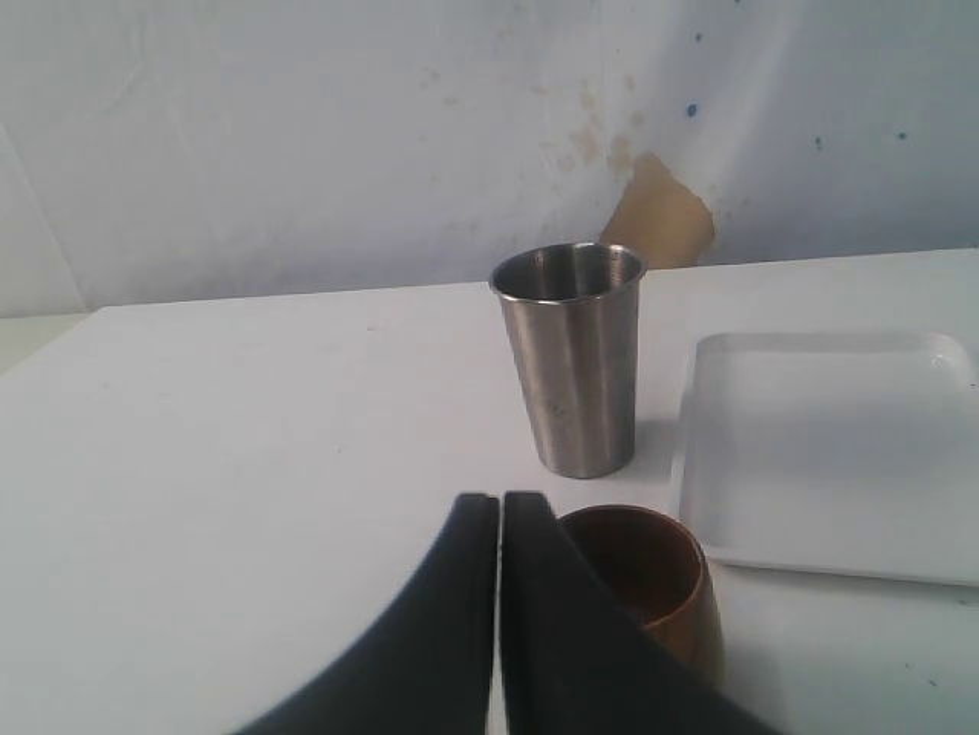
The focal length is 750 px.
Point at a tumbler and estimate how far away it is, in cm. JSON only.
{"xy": [569, 360], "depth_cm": 38.3}
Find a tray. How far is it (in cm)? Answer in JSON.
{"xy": [834, 450], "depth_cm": 42.3}
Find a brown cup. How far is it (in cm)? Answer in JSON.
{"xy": [650, 582], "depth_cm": 29.4}
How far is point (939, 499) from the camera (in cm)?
37.7
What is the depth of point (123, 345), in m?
0.704
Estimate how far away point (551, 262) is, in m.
0.449
